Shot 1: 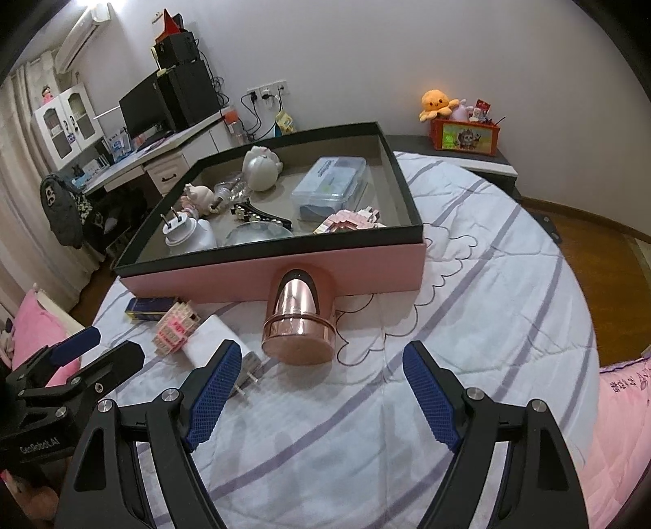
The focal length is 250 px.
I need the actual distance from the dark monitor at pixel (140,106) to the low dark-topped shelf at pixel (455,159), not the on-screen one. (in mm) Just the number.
1868
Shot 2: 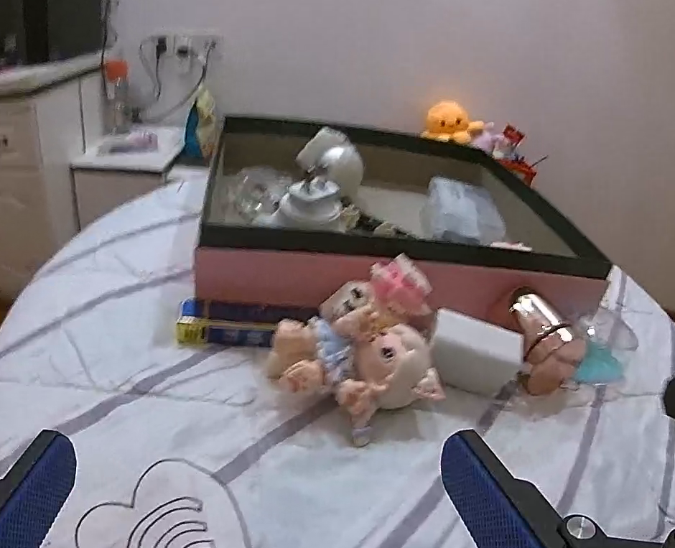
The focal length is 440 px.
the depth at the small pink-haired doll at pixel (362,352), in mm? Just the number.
200
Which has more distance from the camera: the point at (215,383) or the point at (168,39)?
point at (168,39)
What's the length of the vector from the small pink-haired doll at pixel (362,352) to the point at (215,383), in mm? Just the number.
70
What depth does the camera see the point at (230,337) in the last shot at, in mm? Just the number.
222
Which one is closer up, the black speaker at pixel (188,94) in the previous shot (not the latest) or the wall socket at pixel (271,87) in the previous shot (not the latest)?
black speaker
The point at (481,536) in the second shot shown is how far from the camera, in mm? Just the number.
85
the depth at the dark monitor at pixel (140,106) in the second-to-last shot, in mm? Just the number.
1016
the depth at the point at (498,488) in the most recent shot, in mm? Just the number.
82
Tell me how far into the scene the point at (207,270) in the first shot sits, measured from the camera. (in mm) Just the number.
176
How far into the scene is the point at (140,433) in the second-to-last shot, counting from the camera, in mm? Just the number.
55
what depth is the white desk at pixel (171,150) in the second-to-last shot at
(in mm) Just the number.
916
